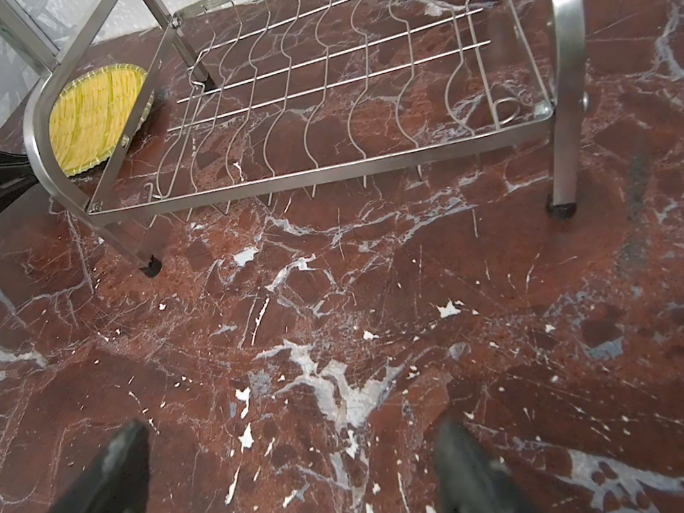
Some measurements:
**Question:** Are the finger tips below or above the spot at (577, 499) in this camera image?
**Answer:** above

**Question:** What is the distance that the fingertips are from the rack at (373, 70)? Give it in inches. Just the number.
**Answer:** 14.5

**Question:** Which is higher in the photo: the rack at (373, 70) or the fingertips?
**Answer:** the rack at (373, 70)

